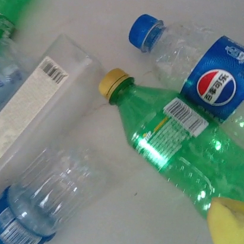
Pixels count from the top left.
**Please report the distance between the fingertips and the green yellow-capped bottle near (186, 151).
(A) 17 cm
(B) 9 cm
(C) 5 cm
(D) 3 cm**
B

**Please report the distance between the fingertips and the Pepsi bottle near (222, 83).
(A) 60 cm
(B) 13 cm
(C) 28 cm
(D) 6 cm**
B

